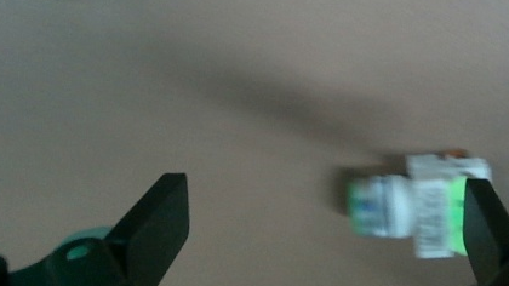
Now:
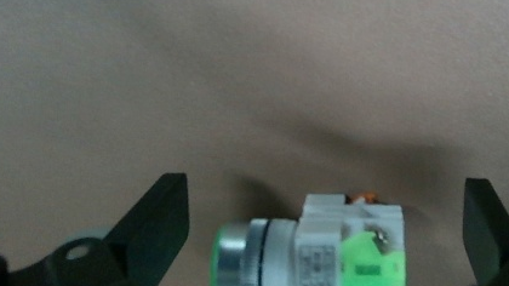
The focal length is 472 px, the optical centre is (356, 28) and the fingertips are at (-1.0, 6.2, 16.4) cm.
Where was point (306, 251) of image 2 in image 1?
[421, 193]
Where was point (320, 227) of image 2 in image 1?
[426, 176]
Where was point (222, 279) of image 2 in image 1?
[359, 219]
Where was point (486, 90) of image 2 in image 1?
out of view
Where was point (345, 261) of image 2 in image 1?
[450, 198]
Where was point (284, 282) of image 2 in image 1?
[405, 218]
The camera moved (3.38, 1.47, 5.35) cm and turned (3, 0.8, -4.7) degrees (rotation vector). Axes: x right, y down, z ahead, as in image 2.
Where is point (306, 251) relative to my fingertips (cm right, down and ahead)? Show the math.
Match in image 1: (421, 193)
Lens distortion: small
With the camera's turn undone = (421, 193) rotated by (-3, -0.8, 4.7) degrees = (401, 226)
Parallax in x = 401 - 306 = 95 px
Pixels from centre = 401 - 356 = 45 px
Depth = (focal length * move right - pixels from centre * move ahead) / parallax = (472 * 3.38 - 45 * 5.35) / 95 = (1595.36 - 240.75) / 95 = 1354.61 / 95 = 14.3 cm
Right of the camera = (x - centre x) * depth / focal length = (306 - 356) * 14.3 / 472 = -1.5 cm
Down from the camera = (y - centre y) * depth / focal length = (251 - 28) * 14.3 / 472 = 6.8 cm
From the fingertips = (right, down, depth) - fingertips = (-1.5, 6.8, 14.3) - (-1.0, 6.2, 16.4) = (-0.5, 0.6, -2.1) cm
Between the fingers? yes
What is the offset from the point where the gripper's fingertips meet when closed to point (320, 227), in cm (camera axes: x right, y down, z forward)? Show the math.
Match in image 1: (426, 176)
Lens distortion: small
With the camera's turn undone = (426, 176) rotated by (-3, -0.8, 4.7) degrees = (407, 208)
Parallax in x = 407 - 320 = 87 px
Pixels from centre = 407 - 356 = 51 px
Depth = (focal length * move right - pixels from centre * move ahead) / parallax = (472 * 3.38 - 51 * 5.35) / 87 = (1595.36 - 272.85) / 87 = 1322.51 / 87 = 15.2 cm
Right of the camera = (x - centre x) * depth / focal length = (320 - 356) * 15.2 / 472 = -1.2 cm
Down from the camera = (y - centre y) * depth / focal length = (227 - 28) * 15.2 / 472 = 6.4 cm
From the fingertips = (right, down, depth) - fingertips = (-1.2, 6.4, 15.2) - (-1.0, 6.2, 16.4) = (-0.2, 0.2, -1.2) cm
Between the fingers? yes
